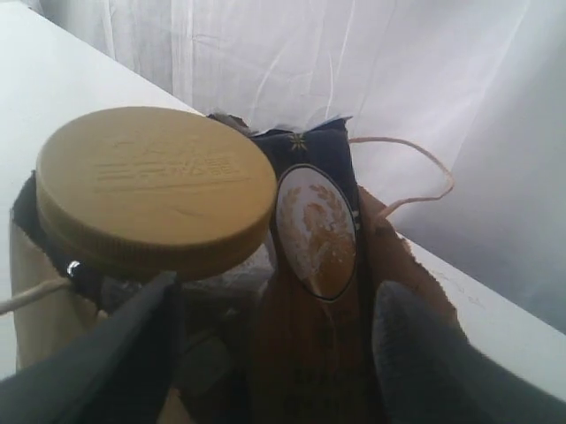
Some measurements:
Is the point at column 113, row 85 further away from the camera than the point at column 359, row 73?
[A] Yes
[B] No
A
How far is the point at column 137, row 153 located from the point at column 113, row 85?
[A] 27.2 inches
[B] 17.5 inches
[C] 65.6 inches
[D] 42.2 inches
A
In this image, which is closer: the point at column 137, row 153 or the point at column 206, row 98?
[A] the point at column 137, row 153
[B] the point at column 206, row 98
A
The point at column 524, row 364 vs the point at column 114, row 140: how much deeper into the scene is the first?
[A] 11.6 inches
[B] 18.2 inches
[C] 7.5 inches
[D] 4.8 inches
A
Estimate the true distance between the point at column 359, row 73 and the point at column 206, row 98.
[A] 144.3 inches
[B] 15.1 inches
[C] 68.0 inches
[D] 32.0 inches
B
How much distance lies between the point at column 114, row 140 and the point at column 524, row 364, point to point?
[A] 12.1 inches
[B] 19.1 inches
B
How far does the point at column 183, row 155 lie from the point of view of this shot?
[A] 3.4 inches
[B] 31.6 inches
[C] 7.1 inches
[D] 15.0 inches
C
